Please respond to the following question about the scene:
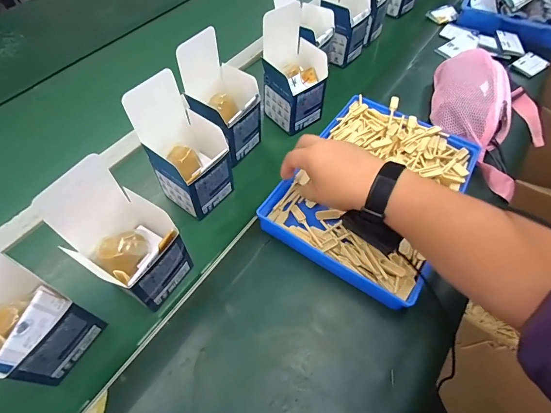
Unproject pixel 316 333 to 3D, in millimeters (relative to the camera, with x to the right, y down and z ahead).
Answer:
(51, 159, 408)

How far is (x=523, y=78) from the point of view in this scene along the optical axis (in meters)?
0.692

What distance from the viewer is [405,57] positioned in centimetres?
75.9

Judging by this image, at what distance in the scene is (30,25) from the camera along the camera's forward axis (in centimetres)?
77.7

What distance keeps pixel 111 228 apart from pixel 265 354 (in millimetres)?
240

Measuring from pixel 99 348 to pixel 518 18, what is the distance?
103.0 cm

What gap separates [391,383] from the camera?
37.9 cm

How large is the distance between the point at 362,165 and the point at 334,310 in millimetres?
193

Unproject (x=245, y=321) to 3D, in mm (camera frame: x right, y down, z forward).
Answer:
(-37, 143, 405)

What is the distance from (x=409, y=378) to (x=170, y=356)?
0.942ft

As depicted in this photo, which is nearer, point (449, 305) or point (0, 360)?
point (0, 360)

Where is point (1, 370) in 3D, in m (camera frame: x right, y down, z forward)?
(-0.255, 0.152, 0.303)

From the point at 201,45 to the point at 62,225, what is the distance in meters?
0.306

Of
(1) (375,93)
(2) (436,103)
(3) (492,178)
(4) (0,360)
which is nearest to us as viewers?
(4) (0,360)

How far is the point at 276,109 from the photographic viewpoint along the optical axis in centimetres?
59.1

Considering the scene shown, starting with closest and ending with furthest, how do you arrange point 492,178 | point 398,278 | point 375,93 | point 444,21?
point 398,278, point 492,178, point 375,93, point 444,21

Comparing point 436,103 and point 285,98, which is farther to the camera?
point 436,103

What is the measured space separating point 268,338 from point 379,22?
74.2 centimetres

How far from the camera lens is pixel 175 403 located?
37.3 centimetres

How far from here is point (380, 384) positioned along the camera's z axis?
1.246ft

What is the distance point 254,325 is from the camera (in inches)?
15.86

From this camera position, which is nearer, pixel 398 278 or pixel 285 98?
pixel 398 278

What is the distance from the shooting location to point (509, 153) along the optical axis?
1.786 feet
